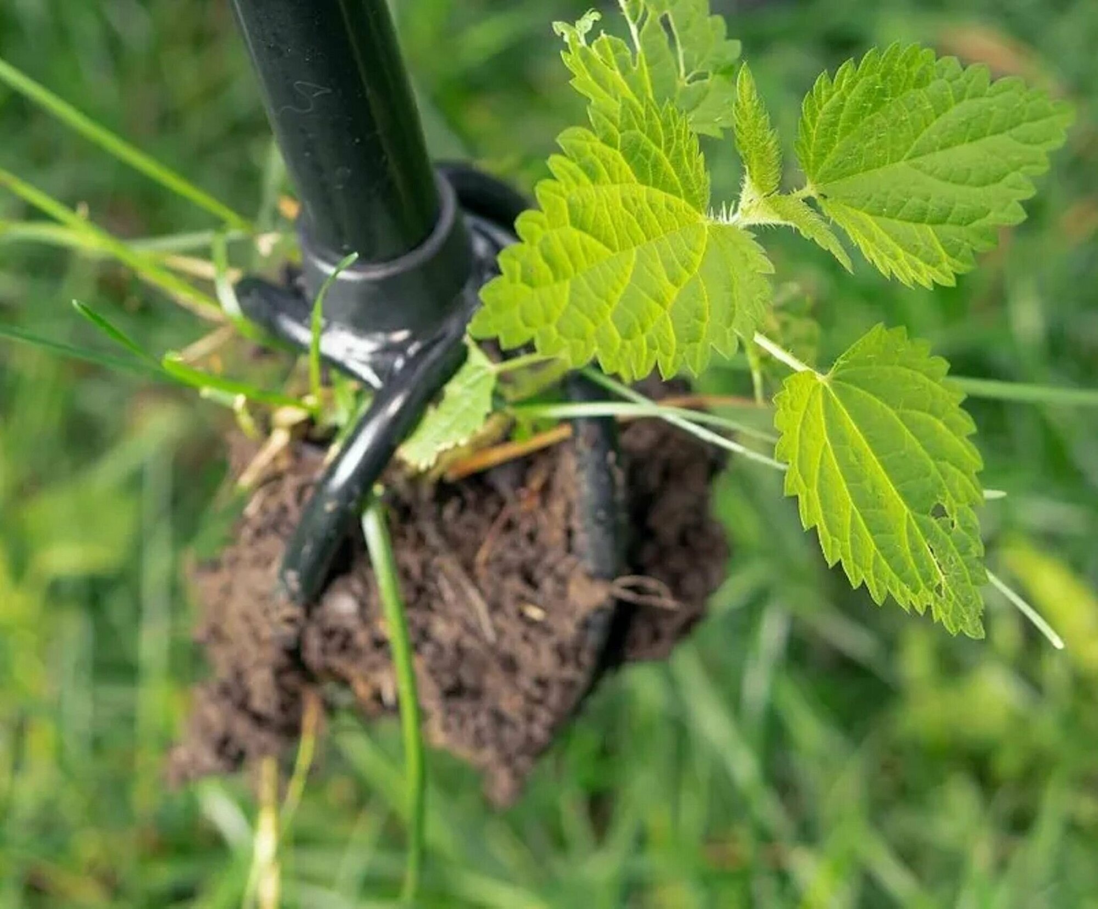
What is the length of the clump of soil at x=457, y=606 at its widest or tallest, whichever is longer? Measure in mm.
128 millimeters.
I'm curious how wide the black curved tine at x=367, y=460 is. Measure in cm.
1.0 centimeters.
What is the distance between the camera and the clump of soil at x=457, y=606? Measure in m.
0.424 meters.
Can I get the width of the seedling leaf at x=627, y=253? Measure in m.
0.046 meters.
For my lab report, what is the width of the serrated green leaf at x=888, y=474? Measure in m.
0.034 meters.
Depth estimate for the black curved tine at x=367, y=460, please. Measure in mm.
380 millimeters.
